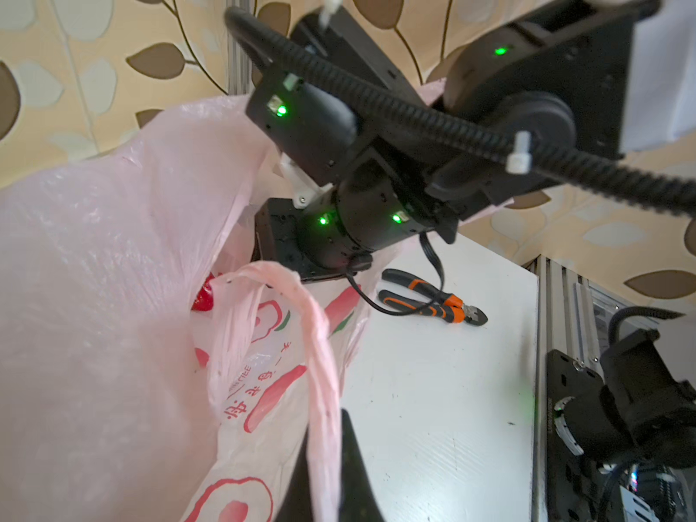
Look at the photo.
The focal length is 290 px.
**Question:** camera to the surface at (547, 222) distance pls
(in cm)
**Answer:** 54.8 cm

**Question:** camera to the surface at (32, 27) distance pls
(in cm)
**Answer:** 33.5 cm

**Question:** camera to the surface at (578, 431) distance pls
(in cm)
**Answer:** 33.0 cm

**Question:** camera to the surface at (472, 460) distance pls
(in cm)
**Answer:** 30.7 cm

